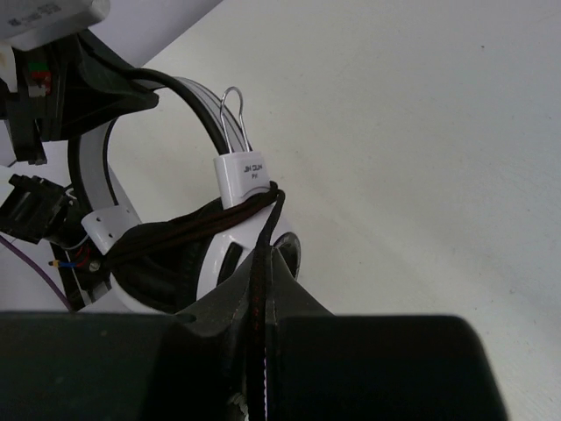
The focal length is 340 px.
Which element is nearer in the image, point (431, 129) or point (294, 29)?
point (431, 129)

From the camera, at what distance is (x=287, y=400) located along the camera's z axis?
0.028 m

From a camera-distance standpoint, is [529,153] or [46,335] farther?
[529,153]

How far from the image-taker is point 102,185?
11.36 inches

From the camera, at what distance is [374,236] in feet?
1.335

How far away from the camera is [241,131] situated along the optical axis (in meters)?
0.237

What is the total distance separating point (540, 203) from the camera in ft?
1.195

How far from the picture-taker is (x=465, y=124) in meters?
0.430

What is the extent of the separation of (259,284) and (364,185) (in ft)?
1.193

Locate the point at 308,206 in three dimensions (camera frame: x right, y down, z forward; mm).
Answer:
(36, -12, 452)

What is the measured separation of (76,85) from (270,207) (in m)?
0.135

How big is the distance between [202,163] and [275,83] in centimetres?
17.9

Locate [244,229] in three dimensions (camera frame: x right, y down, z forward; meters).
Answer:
(-0.022, 0.008, 0.213)

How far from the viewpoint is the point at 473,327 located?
33.6 centimetres

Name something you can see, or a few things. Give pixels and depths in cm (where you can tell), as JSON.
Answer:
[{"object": "ear cup", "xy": [220, 264], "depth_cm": 20.7}, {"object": "white slider", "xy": [241, 175], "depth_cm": 21.6}, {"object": "dark cord", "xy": [264, 254]}]

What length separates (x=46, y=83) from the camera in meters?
0.164

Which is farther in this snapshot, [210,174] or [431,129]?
[210,174]

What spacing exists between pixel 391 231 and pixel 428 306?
93mm
